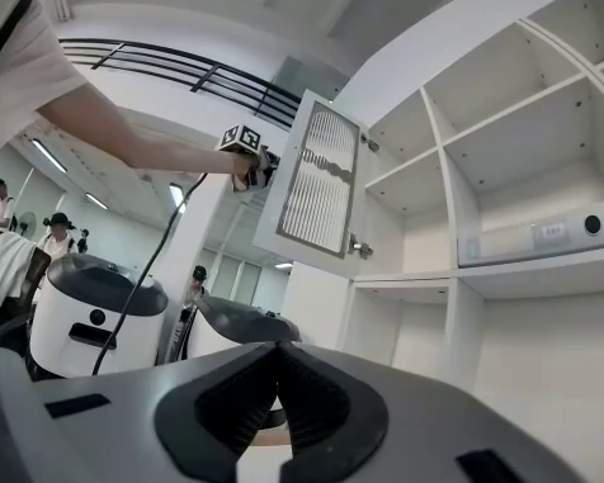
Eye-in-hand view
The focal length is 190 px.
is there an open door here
Yes.
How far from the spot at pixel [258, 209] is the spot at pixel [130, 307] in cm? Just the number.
254.1
